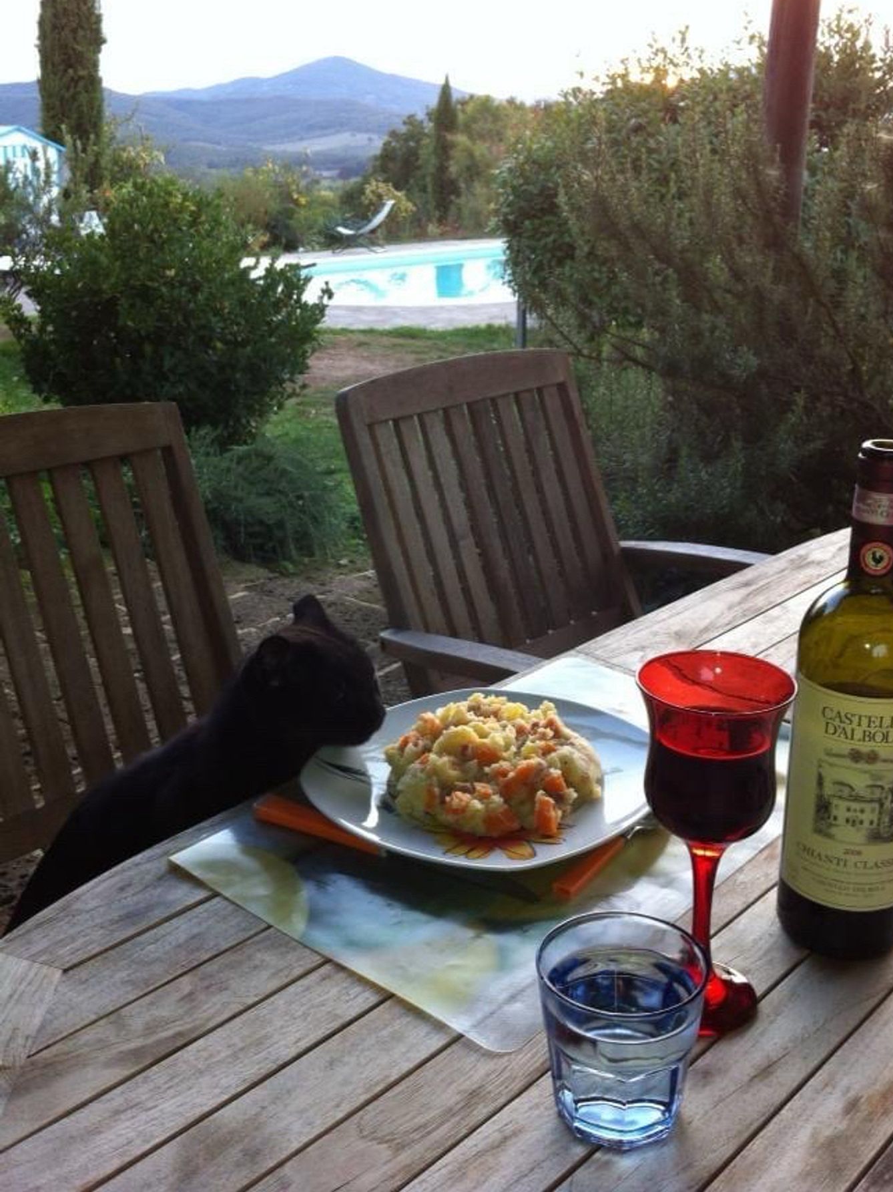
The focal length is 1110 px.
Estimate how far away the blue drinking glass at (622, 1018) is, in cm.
63.3
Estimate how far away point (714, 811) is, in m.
0.692
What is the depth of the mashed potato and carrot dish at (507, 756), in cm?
91.8
